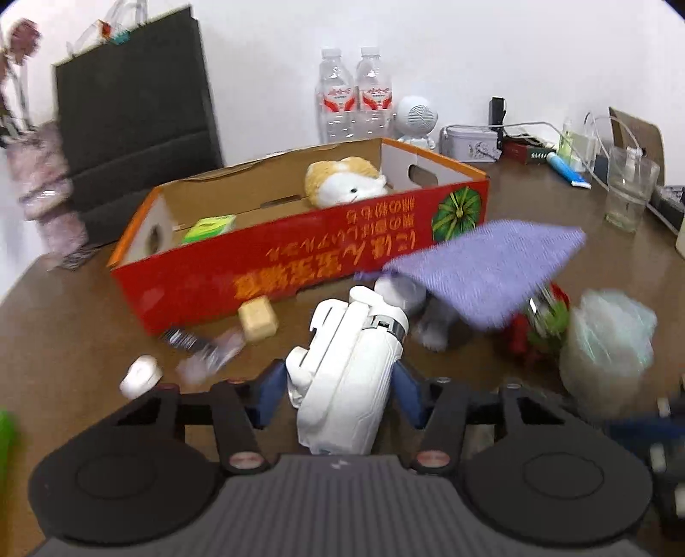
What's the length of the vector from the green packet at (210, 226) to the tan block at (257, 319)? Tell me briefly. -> ~0.174 m
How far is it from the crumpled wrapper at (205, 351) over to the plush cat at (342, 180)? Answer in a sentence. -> It's about 0.226 m.
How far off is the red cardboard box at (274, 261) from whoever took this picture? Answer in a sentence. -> It's about 0.227 m away.
